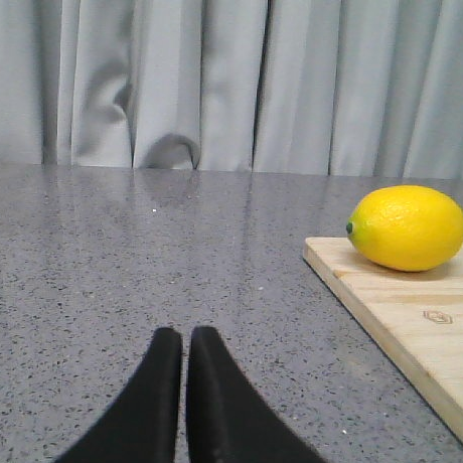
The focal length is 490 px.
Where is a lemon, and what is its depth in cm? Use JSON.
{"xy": [406, 226], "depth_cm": 34.3}
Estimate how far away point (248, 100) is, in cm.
71.1
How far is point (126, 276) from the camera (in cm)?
37.9
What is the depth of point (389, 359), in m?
0.294
